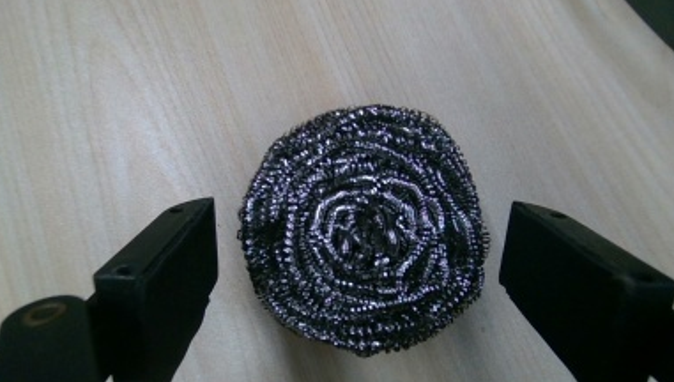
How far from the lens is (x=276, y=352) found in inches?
4.59

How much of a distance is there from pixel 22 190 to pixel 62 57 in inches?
1.85

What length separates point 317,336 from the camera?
0.277 ft

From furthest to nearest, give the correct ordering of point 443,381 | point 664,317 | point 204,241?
1. point 443,381
2. point 204,241
3. point 664,317

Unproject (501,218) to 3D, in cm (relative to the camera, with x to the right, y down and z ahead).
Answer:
(5.1, 0.9, 12.2)

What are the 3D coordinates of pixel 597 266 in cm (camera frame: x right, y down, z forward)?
(4.4, 1.3, 6.7)

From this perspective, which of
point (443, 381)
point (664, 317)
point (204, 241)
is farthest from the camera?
point (443, 381)

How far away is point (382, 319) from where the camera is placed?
82 millimetres

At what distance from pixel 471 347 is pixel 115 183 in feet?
0.41

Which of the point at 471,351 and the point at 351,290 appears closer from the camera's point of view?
the point at 351,290

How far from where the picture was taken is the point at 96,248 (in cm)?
12.0

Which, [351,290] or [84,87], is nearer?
[351,290]

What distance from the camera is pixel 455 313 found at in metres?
0.09

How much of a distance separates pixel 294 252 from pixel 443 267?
0.03m

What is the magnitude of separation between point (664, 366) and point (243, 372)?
3.94 inches

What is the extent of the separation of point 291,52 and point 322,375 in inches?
4.09

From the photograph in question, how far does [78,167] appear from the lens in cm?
12.3

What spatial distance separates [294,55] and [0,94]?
10.1cm

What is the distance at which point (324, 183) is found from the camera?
8.4 centimetres

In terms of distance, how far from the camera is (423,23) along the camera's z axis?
130 millimetres

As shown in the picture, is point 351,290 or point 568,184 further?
point 568,184

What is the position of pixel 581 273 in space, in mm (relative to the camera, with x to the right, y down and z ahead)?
(44, 15, 70)

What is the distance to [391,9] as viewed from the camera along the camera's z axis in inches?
5.14
